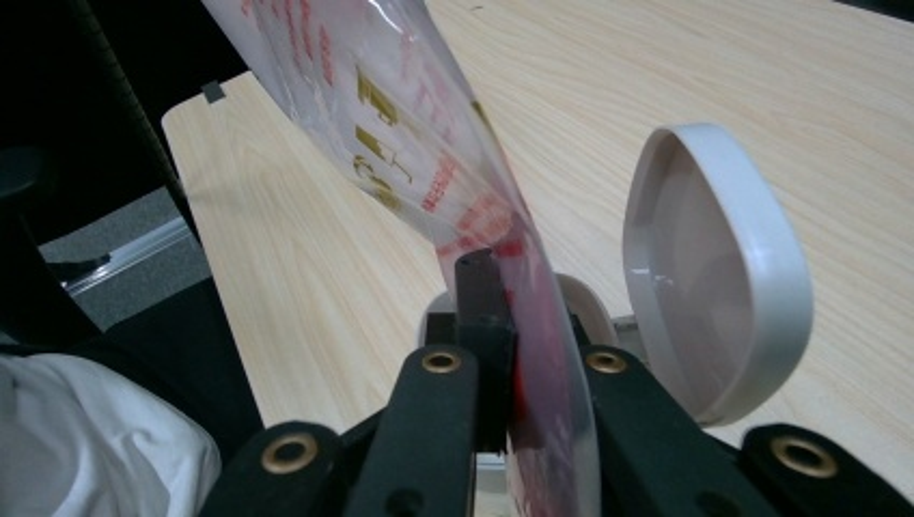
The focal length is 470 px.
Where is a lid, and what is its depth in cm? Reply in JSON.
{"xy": [718, 283], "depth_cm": 11.4}
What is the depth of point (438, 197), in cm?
12.1
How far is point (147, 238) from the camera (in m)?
1.34
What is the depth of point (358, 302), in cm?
32.8
